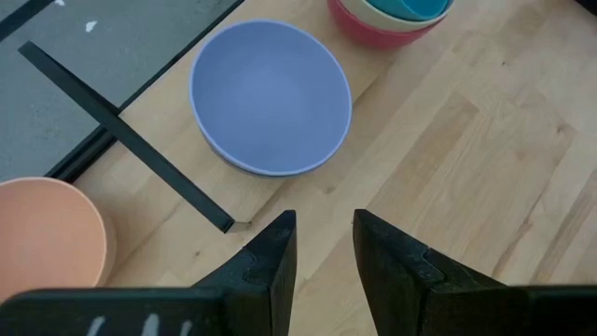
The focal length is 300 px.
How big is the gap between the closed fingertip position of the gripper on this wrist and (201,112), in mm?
186

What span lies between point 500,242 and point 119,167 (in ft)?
1.667

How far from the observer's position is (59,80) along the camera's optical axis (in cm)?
20.0

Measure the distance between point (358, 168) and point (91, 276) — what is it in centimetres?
32.8

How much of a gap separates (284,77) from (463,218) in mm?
302

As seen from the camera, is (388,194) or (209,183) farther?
(388,194)

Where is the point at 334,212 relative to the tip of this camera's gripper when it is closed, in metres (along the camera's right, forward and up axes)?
(0.033, 0.280, -0.034)

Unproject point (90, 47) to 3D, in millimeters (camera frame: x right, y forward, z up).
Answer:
(-839, 1195, 494)

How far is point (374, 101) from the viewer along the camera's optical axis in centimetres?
42.9

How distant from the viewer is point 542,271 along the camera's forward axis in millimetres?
407

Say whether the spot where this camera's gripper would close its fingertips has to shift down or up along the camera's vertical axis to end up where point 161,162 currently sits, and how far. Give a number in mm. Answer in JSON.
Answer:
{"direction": "up", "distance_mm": 24}

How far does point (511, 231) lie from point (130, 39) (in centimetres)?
141.5

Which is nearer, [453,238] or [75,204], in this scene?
[75,204]

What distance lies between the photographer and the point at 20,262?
11.67 inches

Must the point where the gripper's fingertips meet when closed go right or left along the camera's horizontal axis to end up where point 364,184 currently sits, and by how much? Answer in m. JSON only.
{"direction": "right", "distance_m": 0.074}

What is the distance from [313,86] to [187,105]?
0.151 m

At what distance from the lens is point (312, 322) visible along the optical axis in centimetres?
36.0

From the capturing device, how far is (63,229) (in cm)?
31.2

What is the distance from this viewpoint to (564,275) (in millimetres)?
410

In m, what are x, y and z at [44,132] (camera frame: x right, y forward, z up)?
(-0.963, 1.122, 0.146)

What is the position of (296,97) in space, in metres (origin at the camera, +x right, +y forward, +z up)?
(-0.005, 0.318, 0.077)

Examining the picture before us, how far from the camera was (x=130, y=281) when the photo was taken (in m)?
0.345

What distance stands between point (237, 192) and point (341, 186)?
0.453ft

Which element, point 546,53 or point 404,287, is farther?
point 546,53

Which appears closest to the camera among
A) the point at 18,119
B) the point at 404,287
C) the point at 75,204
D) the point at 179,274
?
the point at 404,287

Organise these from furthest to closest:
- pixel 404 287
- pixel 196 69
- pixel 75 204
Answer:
pixel 75 204, pixel 196 69, pixel 404 287

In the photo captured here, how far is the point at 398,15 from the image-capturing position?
0.294 m
